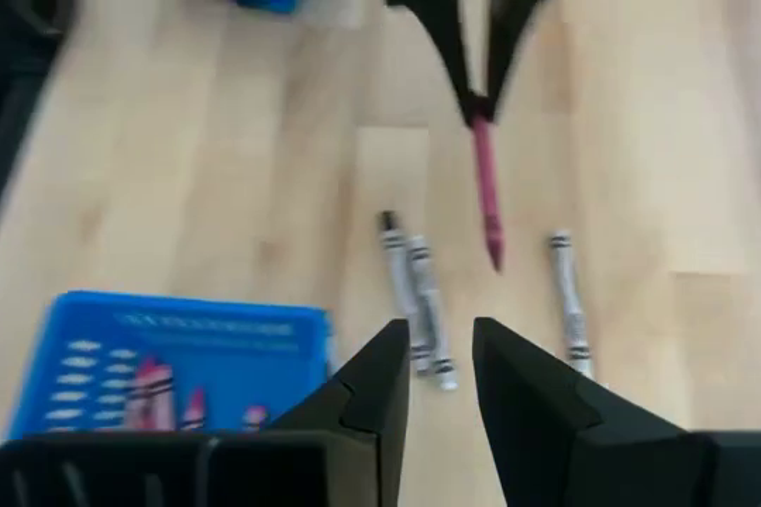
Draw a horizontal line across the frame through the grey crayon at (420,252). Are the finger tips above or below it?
The finger tips appear below the grey crayon at (420,252) in the frame.
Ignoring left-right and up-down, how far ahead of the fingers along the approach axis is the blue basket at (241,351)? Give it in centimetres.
Something like 10.0 cm.
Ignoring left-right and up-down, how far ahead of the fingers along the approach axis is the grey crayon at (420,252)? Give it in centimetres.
Something like 13.8 cm.
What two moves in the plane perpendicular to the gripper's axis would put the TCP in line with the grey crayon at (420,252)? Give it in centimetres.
The alignment correction needed for the grey crayon at (420,252) in gripper coordinates is 0.1 cm to the left and 3.0 cm down.
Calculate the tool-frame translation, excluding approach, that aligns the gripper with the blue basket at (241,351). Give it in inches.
You'd move 3.6 in to the left and 2.7 in down.
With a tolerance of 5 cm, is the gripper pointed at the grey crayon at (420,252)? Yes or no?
yes
